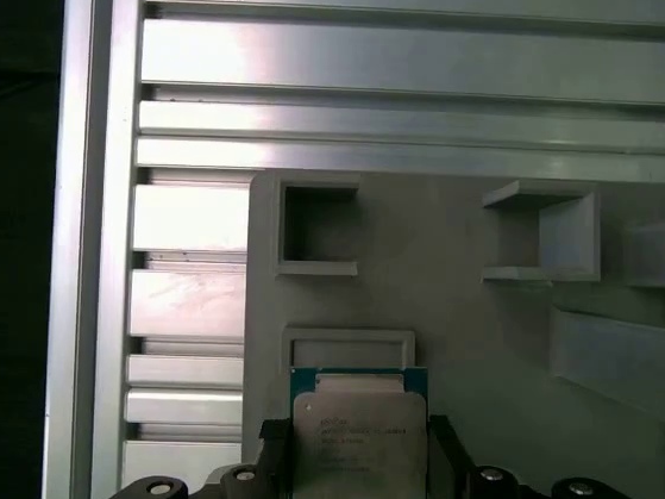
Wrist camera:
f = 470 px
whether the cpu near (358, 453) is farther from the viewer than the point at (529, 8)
no

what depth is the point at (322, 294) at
Approximately 21.6 centimetres.

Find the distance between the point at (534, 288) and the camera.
Maybe 21.9 centimetres.

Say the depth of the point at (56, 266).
Looks like 21.8 centimetres.

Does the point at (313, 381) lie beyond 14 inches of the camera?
no

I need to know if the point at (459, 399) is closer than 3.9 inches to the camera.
no

